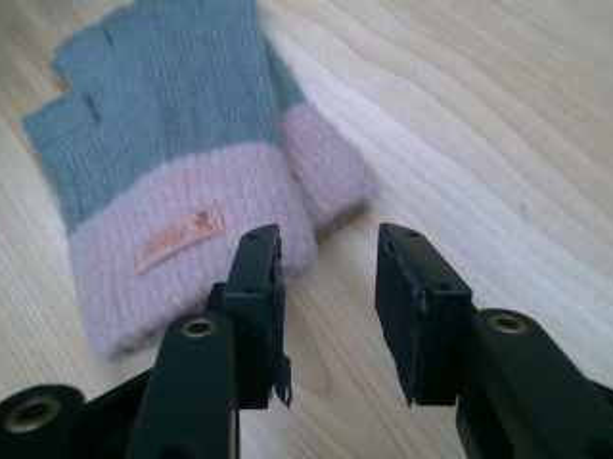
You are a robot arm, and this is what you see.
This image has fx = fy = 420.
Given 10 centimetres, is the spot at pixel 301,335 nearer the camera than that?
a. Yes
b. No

b. No

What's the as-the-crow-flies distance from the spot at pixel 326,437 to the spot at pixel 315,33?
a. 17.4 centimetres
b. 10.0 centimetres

a. 17.4 centimetres

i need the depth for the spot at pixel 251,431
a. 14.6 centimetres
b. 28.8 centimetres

a. 14.6 centimetres

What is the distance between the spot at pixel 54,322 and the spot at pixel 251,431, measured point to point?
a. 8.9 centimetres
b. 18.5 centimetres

a. 8.9 centimetres

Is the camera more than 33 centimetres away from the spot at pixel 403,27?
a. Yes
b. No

b. No

